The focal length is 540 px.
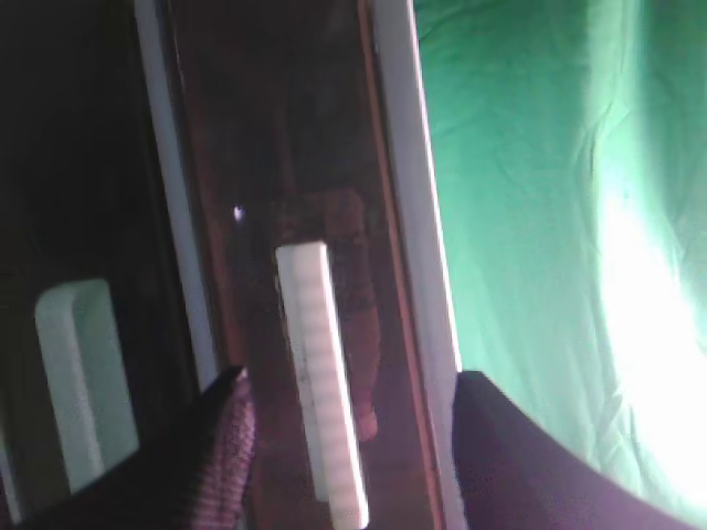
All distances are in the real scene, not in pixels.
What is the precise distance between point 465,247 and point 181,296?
0.272m

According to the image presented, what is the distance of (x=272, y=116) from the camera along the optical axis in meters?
0.216

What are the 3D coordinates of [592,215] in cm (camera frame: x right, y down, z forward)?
(18.6, -2.3, 42.8)

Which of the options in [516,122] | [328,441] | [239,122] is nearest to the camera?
[328,441]

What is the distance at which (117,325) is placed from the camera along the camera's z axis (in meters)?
0.224

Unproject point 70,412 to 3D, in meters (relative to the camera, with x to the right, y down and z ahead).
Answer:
(-0.102, 0.060, 0.196)

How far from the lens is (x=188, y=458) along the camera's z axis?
79 mm

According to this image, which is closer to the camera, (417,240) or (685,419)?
(417,240)

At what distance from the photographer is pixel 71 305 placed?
7.72 inches

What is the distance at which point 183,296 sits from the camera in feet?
0.730

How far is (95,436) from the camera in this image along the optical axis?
19.8cm

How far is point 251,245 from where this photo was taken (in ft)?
0.716

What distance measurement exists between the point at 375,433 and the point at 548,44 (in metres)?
0.338

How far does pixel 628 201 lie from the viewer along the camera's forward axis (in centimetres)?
43.2

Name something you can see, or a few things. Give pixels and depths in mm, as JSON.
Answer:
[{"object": "top drawer handle", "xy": [320, 387], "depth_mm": 192}]

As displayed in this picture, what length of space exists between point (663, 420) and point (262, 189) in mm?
398

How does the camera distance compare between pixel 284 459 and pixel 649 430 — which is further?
pixel 649 430

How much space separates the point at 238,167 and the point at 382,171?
0.191 feet
